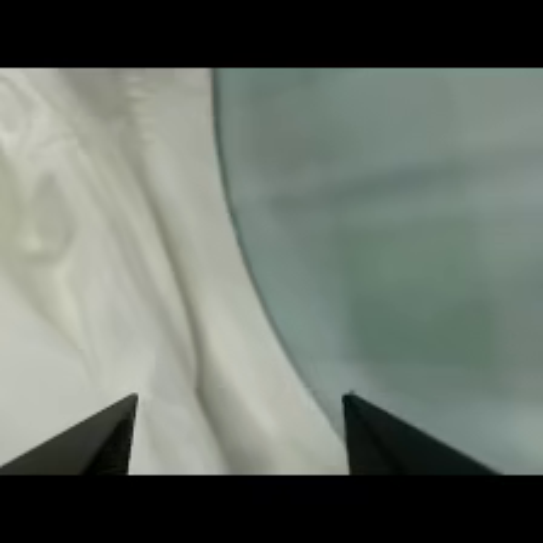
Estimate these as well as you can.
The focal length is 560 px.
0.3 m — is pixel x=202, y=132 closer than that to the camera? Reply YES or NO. YES.
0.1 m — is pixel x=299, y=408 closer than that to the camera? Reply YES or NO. NO.
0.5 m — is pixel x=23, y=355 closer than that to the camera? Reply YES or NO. YES.
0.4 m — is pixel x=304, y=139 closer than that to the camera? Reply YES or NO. YES.
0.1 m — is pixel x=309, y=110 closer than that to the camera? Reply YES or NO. NO.
